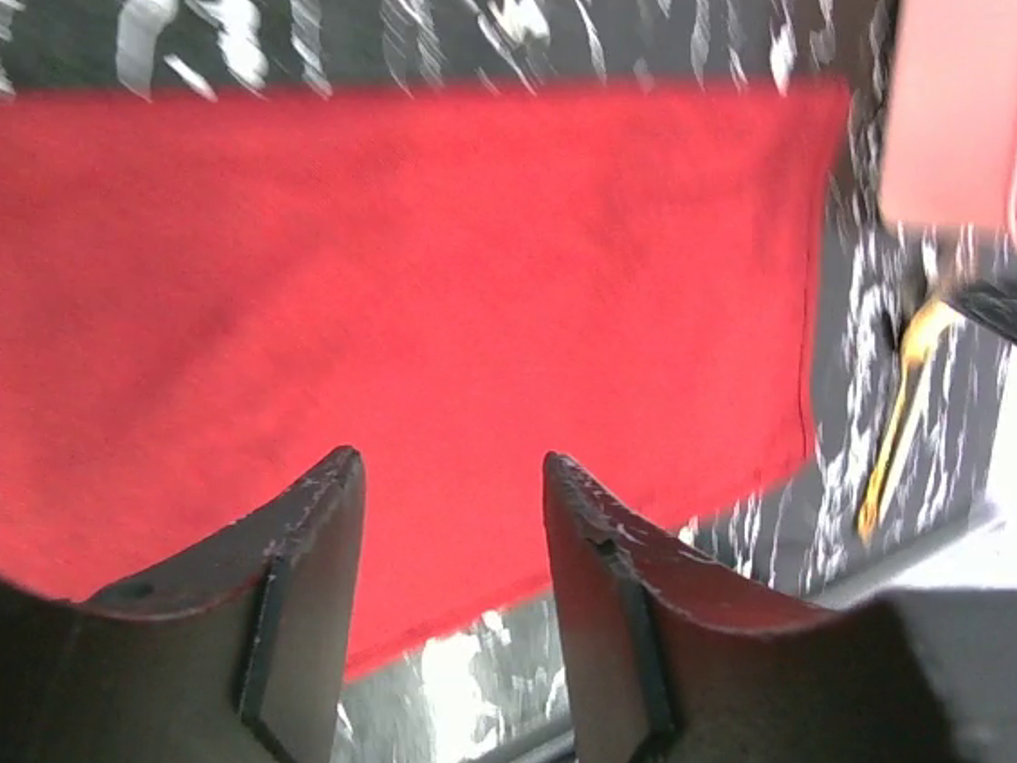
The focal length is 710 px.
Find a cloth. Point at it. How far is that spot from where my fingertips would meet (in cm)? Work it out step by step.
Where the fingertips would meet: pixel (457, 467), depth: about 14.9 cm
Cloth: pixel (168, 298), depth: about 24.0 cm
Forward = object depth - fingertip depth = 24.0 - 14.9 = 9.1 cm
Right of the fingertips: about -10.0 cm
Down from the fingertips: about -4.6 cm
Straight-line distance = sqrt(forward^2 + right^2 + down^2) = sqrt(9.1^2 + (-10.0)^2 + (-4.6)^2) = 14.3 cm
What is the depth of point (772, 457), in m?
0.46
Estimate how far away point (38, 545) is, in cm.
23.6
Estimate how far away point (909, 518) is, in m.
0.60
